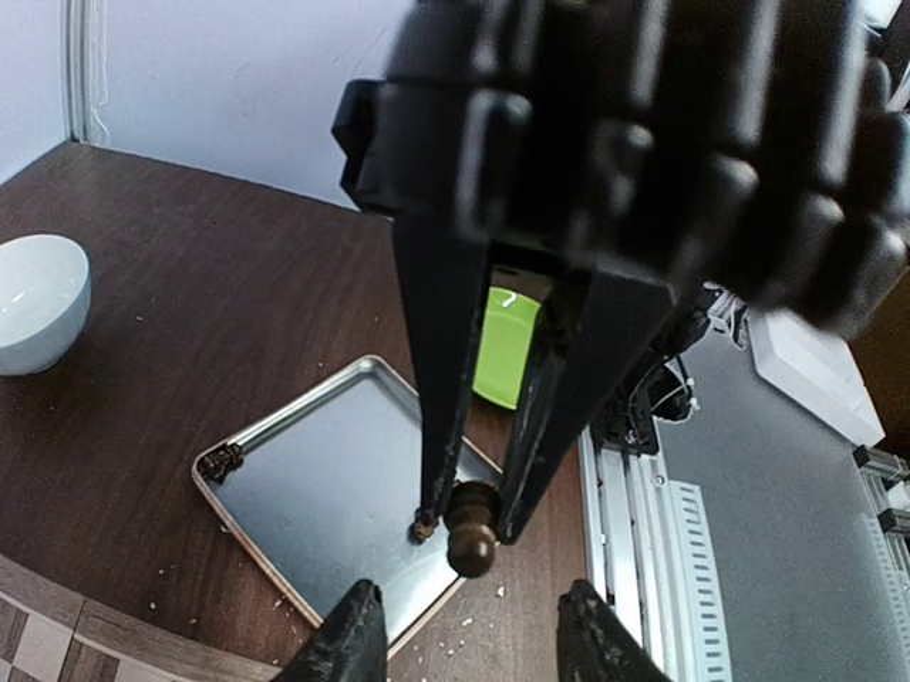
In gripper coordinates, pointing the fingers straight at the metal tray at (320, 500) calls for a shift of 10 centimeters left and 12 centimeters down.
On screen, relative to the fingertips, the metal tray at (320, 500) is higher.
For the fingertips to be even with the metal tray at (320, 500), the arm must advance 16 centimeters.
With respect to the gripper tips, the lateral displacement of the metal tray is 10 centimeters left.
